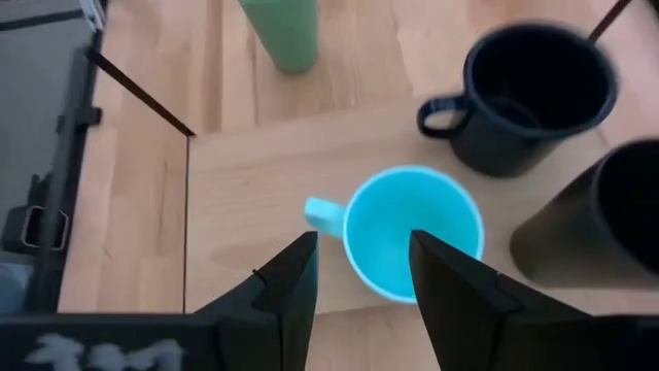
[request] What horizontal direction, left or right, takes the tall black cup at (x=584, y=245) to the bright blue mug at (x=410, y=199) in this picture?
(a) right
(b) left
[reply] (b) left
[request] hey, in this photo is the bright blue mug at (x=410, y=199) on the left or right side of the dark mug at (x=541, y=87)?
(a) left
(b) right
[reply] (a) left
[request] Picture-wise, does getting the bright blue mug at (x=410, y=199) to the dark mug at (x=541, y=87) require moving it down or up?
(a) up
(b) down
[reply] (a) up
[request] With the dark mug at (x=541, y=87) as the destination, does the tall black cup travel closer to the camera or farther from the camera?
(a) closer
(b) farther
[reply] (b) farther
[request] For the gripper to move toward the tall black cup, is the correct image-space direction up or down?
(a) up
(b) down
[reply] (b) down
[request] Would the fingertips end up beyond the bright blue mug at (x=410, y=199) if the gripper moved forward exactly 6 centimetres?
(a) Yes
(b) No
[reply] (b) No
